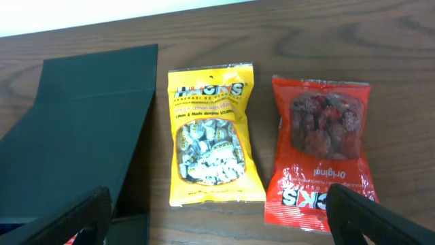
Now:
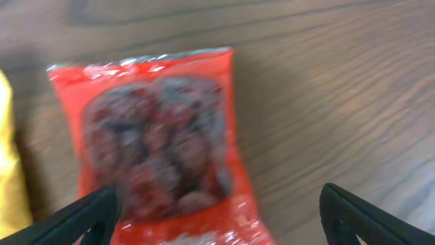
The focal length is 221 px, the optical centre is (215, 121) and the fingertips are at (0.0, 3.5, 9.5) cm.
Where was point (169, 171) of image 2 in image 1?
[328, 138]
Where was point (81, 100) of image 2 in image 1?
[288, 95]
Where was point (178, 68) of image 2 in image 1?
[339, 89]
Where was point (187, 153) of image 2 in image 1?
[337, 133]
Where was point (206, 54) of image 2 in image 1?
[356, 85]
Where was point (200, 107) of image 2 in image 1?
[349, 112]
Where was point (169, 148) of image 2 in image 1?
[329, 128]
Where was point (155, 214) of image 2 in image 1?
[318, 155]
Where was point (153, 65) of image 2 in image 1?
[327, 85]
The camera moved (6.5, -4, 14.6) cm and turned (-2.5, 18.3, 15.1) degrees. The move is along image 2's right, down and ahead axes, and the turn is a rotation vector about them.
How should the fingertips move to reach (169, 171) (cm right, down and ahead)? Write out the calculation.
Match in image 1: (328, 138)
Lens distortion: small
With the camera's turn undone = (328, 138) rotated by (2.5, -18.3, -15.1) degrees = (249, 109)
Parallax in x = 249 - 169 = 80 px
Pixels from centre = 249 - 215 = 34 px
Depth = (focal length * move right - pixels from centre * move ahead) / parallax = (221 * 6.5 - 34 * 14.6) / 80 = (1436.5 - 496.4) / 80 = 940.1 / 80 = 11.8 cm
Right of the camera = (x - centre x) * depth / focal length = (169 - 215) * 11.8 / 221 = -2.5 cm
Down from the camera = (y - centre y) * depth / focal length = (171 - 121) * 11.8 / 221 = 2.7 cm
Offset = (right, down, depth) - fingertips = (-2.5, 2.7, 11.8) - (0.0, 3.5, 9.5) = (-2.5, -0.8, 2.3) cm
Between the fingers? no
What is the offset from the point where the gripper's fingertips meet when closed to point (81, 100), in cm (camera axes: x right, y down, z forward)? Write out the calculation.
Match in image 1: (288, 95)
Lens distortion: small
With the camera's turn undone = (288, 95) rotated by (2.5, -18.3, -15.1) degrees = (206, 78)
Parallax in x = 206 - 81 = 125 px
Pixels from centre = 206 - 215 = -9 px
Depth = (focal length * move right - pixels from centre * move ahead) / parallax = (221 * 6.5 - (-9) * 14.6) / 125 = (1436.5 - (-131.4)) / 125 = 1567.9 / 125 = 12.5 cm
Right of the camera = (x - centre x) * depth / focal length = (81 - 215) * 12.5 / 221 = -7.6 cm
Down from the camera = (y - centre y) * depth / focal length = (100 - 121) * 12.5 / 221 = -1.2 cm
Offset = (right, down, depth) - fingertips = (-7.6, -1.2, 12.5) - (0.0, 3.5, 9.5) = (-7.6, -4.7, 3.0) cm
Between the fingers? no
